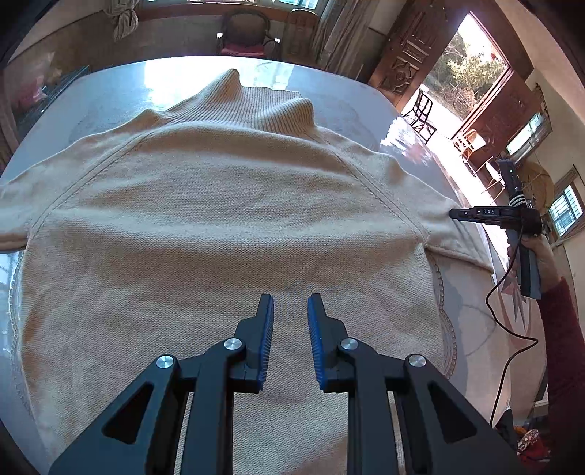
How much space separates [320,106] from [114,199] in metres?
0.369

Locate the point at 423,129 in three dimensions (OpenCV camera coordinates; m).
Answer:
(1.825, -1.555, 2.327)

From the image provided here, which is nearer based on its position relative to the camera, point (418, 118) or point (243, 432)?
point (243, 432)

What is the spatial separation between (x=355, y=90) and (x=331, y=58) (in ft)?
6.267

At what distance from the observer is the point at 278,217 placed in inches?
8.20

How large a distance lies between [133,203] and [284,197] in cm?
15.2

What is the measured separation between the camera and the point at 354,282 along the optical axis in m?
0.198

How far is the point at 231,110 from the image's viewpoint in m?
0.275

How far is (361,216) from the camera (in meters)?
0.239

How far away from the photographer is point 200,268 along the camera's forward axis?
0.164 m

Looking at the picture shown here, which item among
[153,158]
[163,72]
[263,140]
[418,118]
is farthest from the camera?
[418,118]

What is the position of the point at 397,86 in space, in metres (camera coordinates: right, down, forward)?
(1.341, -1.947, 2.007)

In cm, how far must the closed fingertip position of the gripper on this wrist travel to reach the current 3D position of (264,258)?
6.0

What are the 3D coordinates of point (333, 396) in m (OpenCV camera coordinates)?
(0.036, 0.121, 0.145)

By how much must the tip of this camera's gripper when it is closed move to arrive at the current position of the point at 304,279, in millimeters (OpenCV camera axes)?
(14, -5, 56)

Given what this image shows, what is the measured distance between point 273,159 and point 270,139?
30 mm

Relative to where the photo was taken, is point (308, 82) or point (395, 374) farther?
point (308, 82)

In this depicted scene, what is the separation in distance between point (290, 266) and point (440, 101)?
13.164 feet

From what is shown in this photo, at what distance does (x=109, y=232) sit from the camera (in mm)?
152

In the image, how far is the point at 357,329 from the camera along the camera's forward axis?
0.178 meters

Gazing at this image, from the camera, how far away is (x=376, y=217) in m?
0.244

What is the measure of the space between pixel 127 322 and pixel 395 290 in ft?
0.800

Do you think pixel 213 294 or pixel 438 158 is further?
pixel 438 158

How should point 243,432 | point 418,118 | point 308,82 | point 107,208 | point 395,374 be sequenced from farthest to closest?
1. point 418,118
2. point 308,82
3. point 107,208
4. point 243,432
5. point 395,374

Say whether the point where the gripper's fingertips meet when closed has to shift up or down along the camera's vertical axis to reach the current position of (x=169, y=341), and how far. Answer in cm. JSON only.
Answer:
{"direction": "down", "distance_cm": 3.7}

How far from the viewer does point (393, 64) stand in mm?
1701

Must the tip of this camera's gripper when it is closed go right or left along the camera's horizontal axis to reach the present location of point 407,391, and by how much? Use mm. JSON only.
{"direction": "right", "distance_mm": 39}
